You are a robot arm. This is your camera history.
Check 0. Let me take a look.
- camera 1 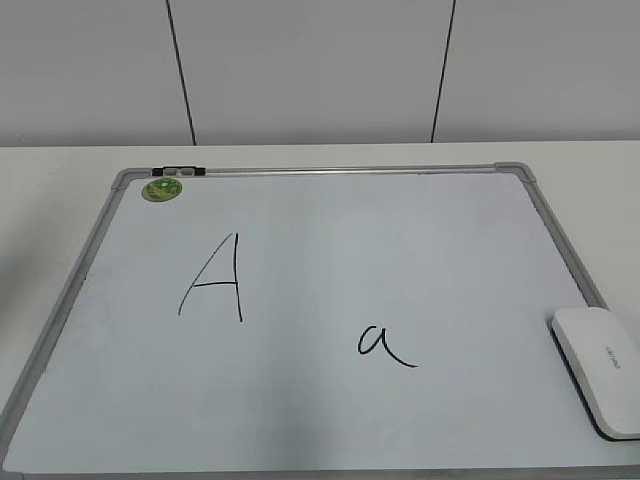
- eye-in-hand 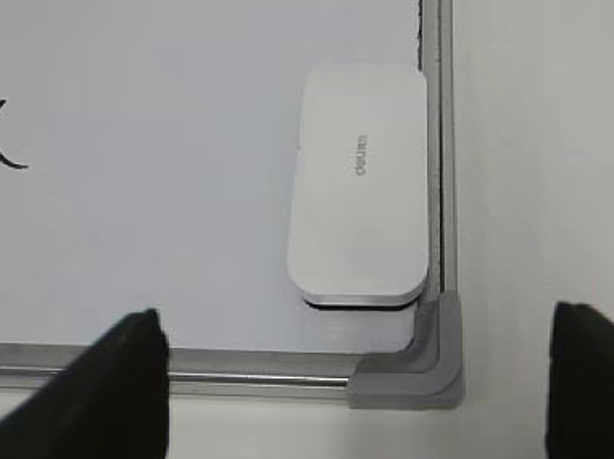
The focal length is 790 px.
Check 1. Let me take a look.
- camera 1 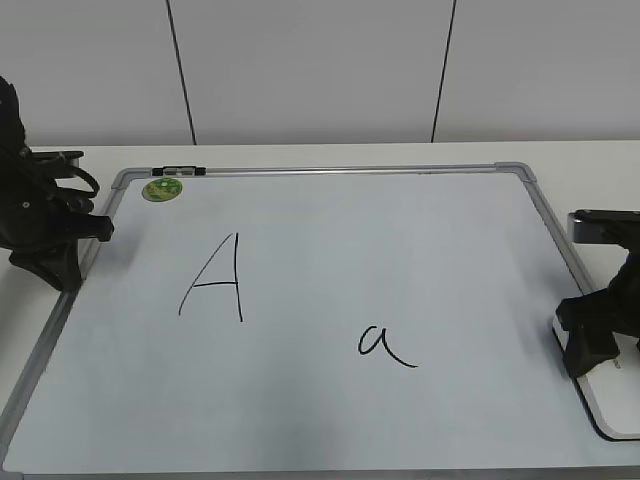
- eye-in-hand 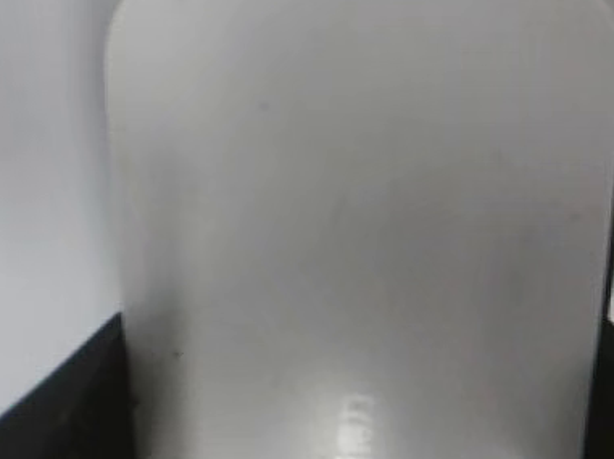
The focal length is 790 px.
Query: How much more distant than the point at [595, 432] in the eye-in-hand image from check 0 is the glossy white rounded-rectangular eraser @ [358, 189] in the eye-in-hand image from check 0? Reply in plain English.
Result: Around 29.6 centimetres, I think.
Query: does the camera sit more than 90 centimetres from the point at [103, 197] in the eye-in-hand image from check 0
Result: no
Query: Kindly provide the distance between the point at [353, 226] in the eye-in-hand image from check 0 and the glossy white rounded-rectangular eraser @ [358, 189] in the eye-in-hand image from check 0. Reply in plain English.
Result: I get 2.2 centimetres.
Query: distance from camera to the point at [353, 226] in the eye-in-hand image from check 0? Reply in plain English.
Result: 38.4 centimetres or so.
